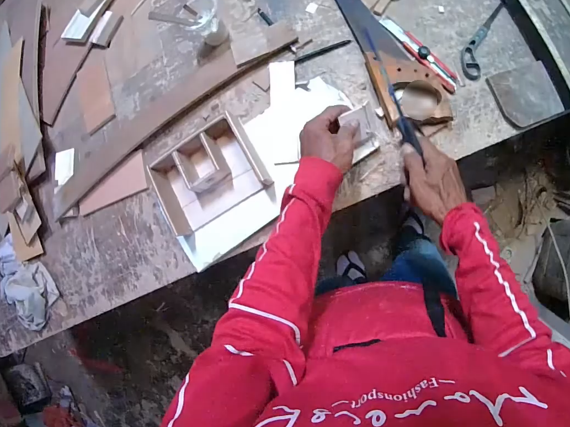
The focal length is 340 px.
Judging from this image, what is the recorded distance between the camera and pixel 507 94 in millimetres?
483

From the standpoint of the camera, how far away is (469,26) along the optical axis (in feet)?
1.65

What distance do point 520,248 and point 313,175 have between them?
122.8 centimetres

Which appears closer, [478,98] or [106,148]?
[478,98]

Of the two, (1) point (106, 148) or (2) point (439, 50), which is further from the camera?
(1) point (106, 148)

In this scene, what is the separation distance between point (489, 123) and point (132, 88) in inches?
27.32

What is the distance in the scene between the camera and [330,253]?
1.34 meters

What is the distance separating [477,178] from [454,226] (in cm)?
106.1

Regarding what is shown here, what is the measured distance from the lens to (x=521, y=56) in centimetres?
49.3

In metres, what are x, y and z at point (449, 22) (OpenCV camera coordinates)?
(0.297, -0.371, 0.514)

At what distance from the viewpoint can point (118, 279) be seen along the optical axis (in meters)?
0.62

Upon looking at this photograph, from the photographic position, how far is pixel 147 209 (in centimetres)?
60.2

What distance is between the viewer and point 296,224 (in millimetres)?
397

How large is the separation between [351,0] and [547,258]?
3.929 ft

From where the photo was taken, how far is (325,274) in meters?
1.28

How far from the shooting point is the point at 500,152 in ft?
3.81

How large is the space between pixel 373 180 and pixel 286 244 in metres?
0.22

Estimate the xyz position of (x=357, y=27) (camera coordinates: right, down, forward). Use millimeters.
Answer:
(120, -337, 534)

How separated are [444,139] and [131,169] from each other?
573mm

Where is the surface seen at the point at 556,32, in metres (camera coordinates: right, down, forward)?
(0.533, -0.382, 0.447)
